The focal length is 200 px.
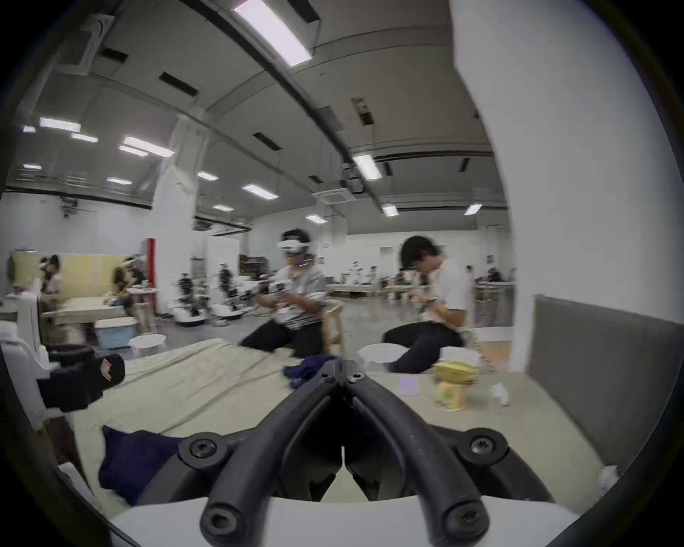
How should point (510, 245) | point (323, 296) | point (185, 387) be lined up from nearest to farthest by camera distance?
point (185, 387), point (323, 296), point (510, 245)

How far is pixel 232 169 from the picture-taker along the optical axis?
665.7 centimetres

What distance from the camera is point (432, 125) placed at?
453.1cm

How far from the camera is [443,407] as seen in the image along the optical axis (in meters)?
0.555

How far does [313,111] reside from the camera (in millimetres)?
2669

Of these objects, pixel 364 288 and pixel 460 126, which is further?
pixel 364 288

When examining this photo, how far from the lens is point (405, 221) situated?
863.2 centimetres

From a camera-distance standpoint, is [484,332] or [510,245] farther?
[510,245]

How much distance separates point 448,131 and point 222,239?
7.386m

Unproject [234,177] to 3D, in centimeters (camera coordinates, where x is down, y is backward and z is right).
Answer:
(-412.1, -721.9, -458.1)

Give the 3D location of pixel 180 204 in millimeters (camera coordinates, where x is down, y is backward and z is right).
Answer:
(-1550, -3390, -3594)

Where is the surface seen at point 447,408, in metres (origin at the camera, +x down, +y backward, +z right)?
(0.468, -0.544, 0.369)

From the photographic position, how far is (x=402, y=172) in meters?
7.522

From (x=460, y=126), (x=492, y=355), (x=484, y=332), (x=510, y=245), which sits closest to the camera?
(x=492, y=355)

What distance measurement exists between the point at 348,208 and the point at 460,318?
29.873ft

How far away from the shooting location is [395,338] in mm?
1393

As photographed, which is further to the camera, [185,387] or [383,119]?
[383,119]

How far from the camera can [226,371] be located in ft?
2.654

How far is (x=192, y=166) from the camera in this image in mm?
3486

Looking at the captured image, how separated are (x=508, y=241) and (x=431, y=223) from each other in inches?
142.74

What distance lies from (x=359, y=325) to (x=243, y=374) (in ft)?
10.543

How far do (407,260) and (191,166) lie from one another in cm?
516.5

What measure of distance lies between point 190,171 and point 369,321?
5447 millimetres
